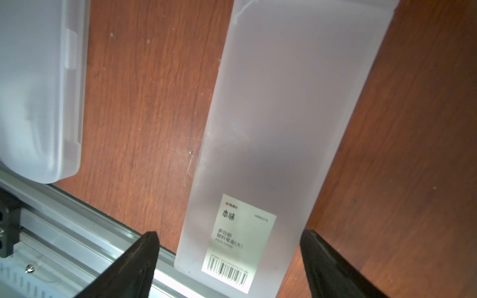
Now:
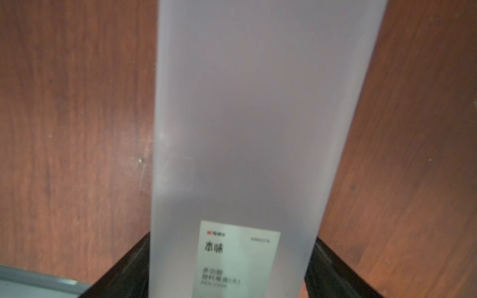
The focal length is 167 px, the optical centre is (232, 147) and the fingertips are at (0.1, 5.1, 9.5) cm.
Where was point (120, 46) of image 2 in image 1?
[189, 77]
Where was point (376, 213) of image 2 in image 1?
[377, 228]
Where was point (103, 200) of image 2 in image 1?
[162, 176]
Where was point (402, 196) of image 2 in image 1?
[405, 217]
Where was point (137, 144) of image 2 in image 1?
[189, 141]
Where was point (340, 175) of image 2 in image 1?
[342, 187]
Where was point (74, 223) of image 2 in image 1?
[142, 189]
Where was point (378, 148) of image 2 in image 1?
[380, 169]
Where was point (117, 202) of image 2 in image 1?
[171, 179]
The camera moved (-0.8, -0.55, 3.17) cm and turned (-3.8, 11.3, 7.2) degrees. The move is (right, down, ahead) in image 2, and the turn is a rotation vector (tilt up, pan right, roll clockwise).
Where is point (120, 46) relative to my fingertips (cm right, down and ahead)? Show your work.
Same point in image 1: (189, 77)
Lens distortion: small
With the camera's turn undone = (189, 77) rotated by (3.8, -11.3, -7.2) degrees = (139, 66)
Disparity in y = 66 - 46 = 20 px
Pixels from centre = 66 - 147 = -81 px
Depth = (focal length * move down - pixels from centre * move ahead) / disparity = (167 * (-0.55) - (-81) * 3.17) / 20 = (-91.85 - (-256.77)) / 20 = 164.92 / 20 = 8.2 cm
Right of the camera: about -5.5 cm
Down from the camera: about -4.7 cm
Offset = (right, down, depth) - fingertips = (-5.5, -4.7, 8.2) - (0.1, 5.1, 9.5) = (-5.6, -9.8, -1.3) cm
Would the fingertips close on that exact spot? no
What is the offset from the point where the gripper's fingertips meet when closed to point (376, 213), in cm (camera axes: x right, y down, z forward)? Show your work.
Same point in image 1: (377, 228)
Lens distortion: small
With the camera's turn undone = (377, 228) rotated by (3.8, -11.3, -7.2) degrees = (331, 191)
Disparity in x = 331 - 376 = -45 px
Pixels from centre = 331 - 232 = 99 px
Depth = (focal length * move right - pixels from centre * move ahead) / disparity = (167 * (-0.8) - 99 * 3.17) / (-45) = (-133.6 - 313.83) / (-45) = -447.43 / (-45) = 9.9 cm
Right of the camera: about 8.5 cm
Down from the camera: about 3.7 cm
Offset = (right, down, depth) - fingertips = (8.5, 3.7, 9.9) - (0.1, 5.1, 9.5) = (8.4, -1.4, 0.4) cm
Would the fingertips close on that exact spot? no
